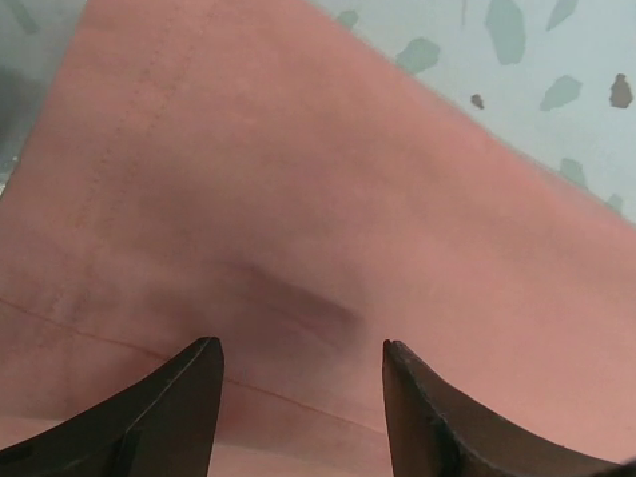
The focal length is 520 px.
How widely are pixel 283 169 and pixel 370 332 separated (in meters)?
0.060

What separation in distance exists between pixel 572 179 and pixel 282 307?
104mm

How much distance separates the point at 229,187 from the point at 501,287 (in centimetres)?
9.7

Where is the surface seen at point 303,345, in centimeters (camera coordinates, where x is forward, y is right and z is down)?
(16.3, -0.4, 3.4)

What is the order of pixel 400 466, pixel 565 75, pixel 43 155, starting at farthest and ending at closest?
pixel 565 75 > pixel 43 155 > pixel 400 466

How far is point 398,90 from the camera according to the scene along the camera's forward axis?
14.9 centimetres

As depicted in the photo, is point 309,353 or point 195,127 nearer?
point 195,127

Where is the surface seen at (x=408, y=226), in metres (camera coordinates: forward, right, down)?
(0.159, 0.028, -0.004)

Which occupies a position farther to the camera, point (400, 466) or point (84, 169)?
point (84, 169)

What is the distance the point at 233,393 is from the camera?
16.1 centimetres

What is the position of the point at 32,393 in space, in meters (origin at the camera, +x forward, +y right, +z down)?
(0.147, -0.081, 0.044)

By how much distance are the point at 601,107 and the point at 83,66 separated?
0.502 feet

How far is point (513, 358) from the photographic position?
0.602ft

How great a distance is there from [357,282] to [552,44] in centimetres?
9.3

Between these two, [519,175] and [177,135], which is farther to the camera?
[519,175]

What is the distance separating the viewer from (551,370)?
0.620 ft

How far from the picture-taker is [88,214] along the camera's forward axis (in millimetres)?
139

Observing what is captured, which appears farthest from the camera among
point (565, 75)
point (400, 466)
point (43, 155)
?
point (565, 75)

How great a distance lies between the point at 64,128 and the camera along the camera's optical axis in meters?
0.132

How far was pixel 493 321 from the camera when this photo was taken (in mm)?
177

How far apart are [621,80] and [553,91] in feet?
0.083

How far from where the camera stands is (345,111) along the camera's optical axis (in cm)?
14.6

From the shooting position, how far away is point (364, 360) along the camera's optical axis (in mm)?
170
